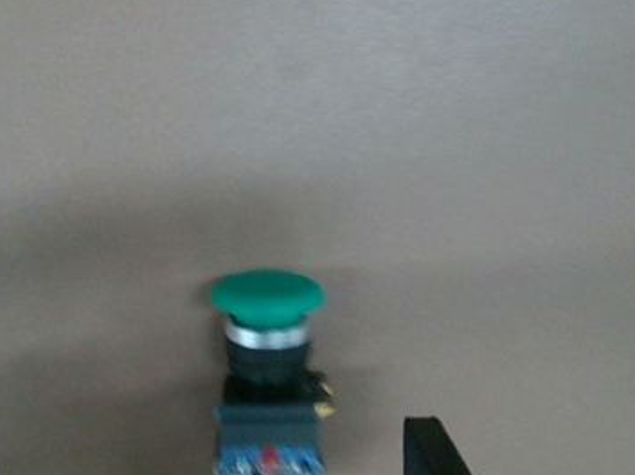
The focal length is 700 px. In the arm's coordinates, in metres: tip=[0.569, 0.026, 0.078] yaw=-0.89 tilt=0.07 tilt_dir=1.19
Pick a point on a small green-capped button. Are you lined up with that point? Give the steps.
Small green-capped button: at (268, 394)
Spot straight below the gripper: (221, 328)
Gap right in the picture ≈ 0.016 m
Gap up in the picture ≈ -0.017 m
Picture right, in the arm's axes = (cos(yaw), sin(yaw)) = (cos(-0.89), sin(-0.89)) = (0.629, -0.777)
Picture up, in the arm's axes = (-sin(yaw), cos(yaw)) = (0.777, 0.629)
Move = gap right · picture right + gap up · picture up = 0.016 · (0.629, -0.777) + (-0.017) · (0.777, 0.629) = (-0.003, -0.023) m
New position = tip + move = (0.569, 0.026) + (-0.003, -0.023) = (0.566, 0.003) m
Distance to move = √((-0.003)² + (-0.023)²) = 0.023 m
Lined up (within 0.02 m)? 0.023 ≥ 0.02, so no
